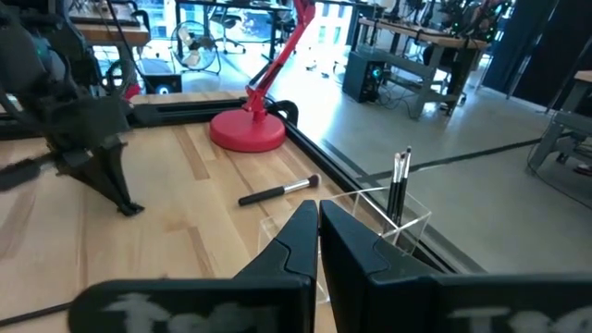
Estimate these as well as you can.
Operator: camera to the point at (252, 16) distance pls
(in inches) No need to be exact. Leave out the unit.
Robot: 177
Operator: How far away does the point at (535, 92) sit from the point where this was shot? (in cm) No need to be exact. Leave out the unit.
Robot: 400
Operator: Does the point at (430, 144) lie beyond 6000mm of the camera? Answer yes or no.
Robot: No
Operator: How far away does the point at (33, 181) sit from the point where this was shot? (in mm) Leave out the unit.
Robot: 407
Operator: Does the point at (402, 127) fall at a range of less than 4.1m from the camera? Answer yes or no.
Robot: Yes
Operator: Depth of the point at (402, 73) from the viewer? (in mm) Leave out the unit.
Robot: 3563
